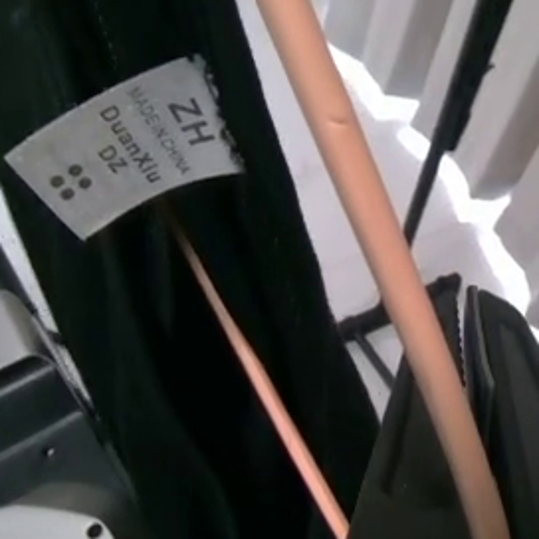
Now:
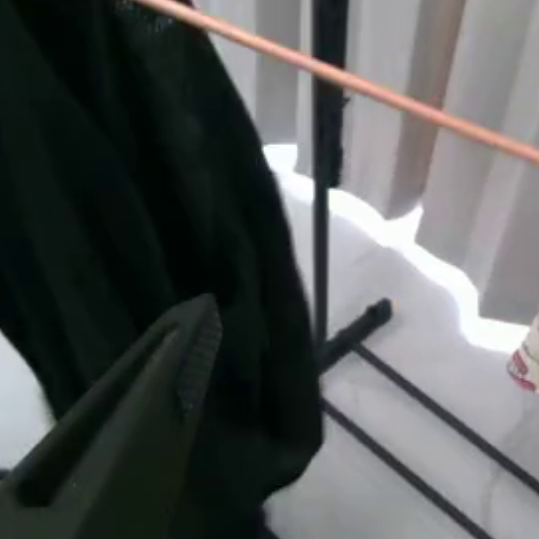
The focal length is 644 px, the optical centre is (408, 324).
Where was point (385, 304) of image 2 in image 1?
[455, 278]
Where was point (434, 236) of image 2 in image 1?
[514, 227]
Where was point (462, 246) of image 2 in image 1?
[537, 244]
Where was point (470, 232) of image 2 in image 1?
out of view
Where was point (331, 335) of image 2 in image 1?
hidden
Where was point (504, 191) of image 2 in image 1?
out of view
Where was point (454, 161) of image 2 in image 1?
out of view
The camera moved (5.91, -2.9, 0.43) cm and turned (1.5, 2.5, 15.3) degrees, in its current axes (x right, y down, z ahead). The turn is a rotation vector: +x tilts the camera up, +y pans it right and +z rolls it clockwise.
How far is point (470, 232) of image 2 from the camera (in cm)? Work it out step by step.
In image 1: out of view, so can't triangulate
Depth: about 141.0 cm
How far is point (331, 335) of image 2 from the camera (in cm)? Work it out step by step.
In image 1: hidden, so can't triangulate
Depth: about 134.6 cm
